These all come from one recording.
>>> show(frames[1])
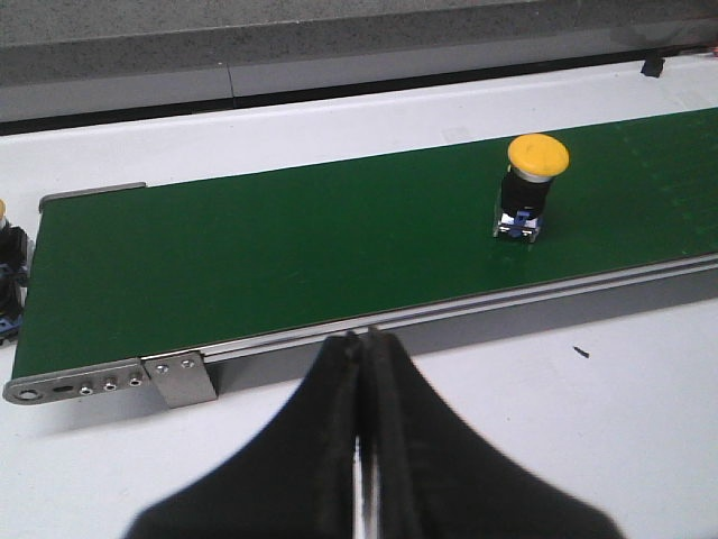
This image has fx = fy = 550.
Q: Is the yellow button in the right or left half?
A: Right
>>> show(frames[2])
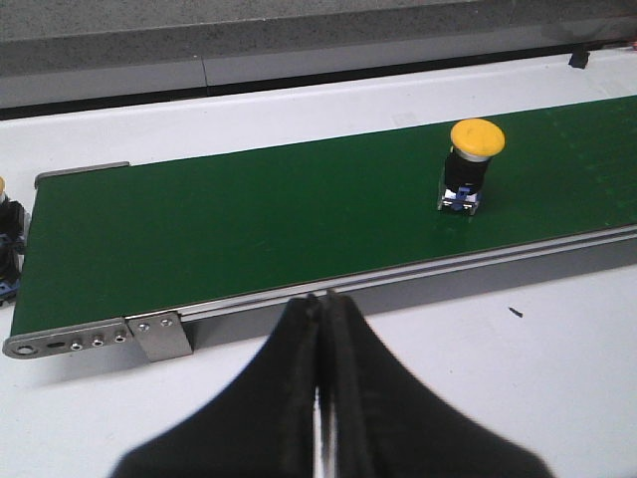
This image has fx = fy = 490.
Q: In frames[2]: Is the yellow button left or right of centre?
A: Right
